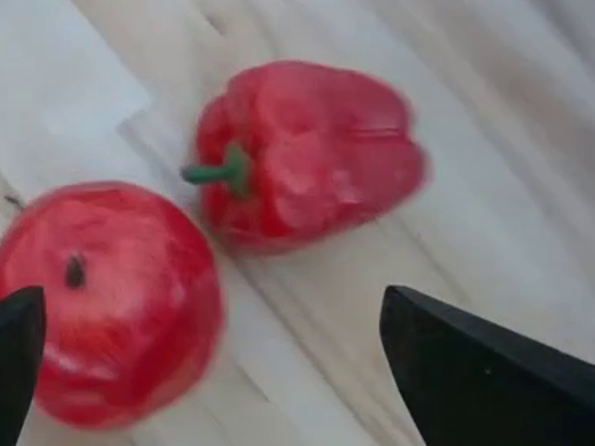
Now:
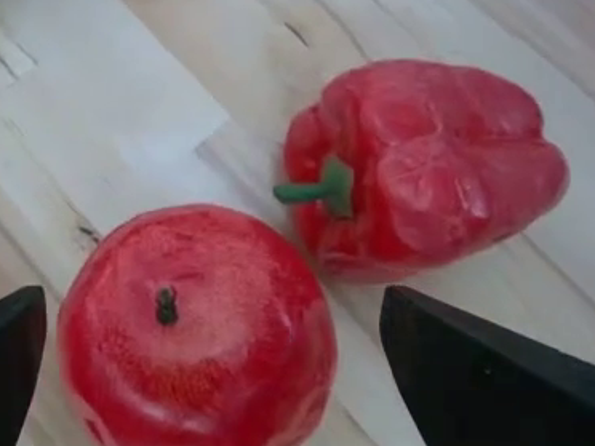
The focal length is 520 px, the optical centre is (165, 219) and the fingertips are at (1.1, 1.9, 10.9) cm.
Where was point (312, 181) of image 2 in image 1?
[217, 164]
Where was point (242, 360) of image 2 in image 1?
[139, 319]
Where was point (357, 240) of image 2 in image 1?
[250, 218]
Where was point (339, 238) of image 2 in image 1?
[237, 216]
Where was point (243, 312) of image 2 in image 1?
[142, 278]
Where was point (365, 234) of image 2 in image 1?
[256, 213]
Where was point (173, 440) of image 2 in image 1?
[78, 385]
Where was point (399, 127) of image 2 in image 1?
[287, 122]
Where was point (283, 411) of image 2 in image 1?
[173, 361]
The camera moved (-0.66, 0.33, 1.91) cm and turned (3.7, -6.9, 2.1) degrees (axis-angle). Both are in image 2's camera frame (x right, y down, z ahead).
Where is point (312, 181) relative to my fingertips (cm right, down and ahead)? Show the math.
Same point in image 1: (217, 164)
Lens distortion: small
With the camera's turn undone = (217, 164) rotated by (-3.7, 6.9, -2.1) degrees = (279, 194)
Disparity in x = 279 - 312 = -33 px
Pixels from centre = 279 - 165 = 114 px
Depth = (focal length · move right - pixels from centre · move ahead) / disparity = (520 · (-0.66) - 114 · 1.91) / (-33) = (-343.2 - 217.74) / (-33) = -560.94 / (-33) = 17.0 cm
Right of the camera = (x - centre x) · depth / focal length = (312 - 165) · 17.0 / 520 = 4.8 cm
Down from the camera = (y - centre y) · depth / focal length = (181 - 219) · 17.0 / 520 = -1.2 cm
Offset = (right, down, depth) - fingertips = (4.8, -1.2, 17.0) - (1.1, 1.9, 10.9) = (3.7, -3.1, 6.1) cm
If I closed now, would that point be between the fingertips? no
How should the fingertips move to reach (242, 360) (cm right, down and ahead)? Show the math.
Same point in image 1: (139, 319)
Lens distortion: small
With the camera's turn undone = (139, 319) rotated by (-3.7, 6.9, -2.1) degrees = (206, 354)
Disparity in x = 206 - 242 = -36 px
Pixels from centre = 206 - 165 = 41 px
Depth = (focal length · move right - pixels from centre · move ahead) / disparity = (520 · (-0.66) - 41 · 1.91) / (-36) = (-343.2 - 78.31) / (-36) = -421.51 / (-36) = 11.7 cm
Right of the camera = (x - centre x) · depth / focal length = (242 - 165) · 11.7 / 520 = 1.7 cm
Down from the camera = (y - centre y) · depth / focal length = (360 - 219) · 11.7 / 520 = 3.2 cm
Offset = (right, down, depth) - fingertips = (1.7, 3.2, 11.7) - (1.1, 1.9, 10.9) = (0.6, 1.3, 0.8) cm
If I closed now, would that point be between the fingertips? maybe
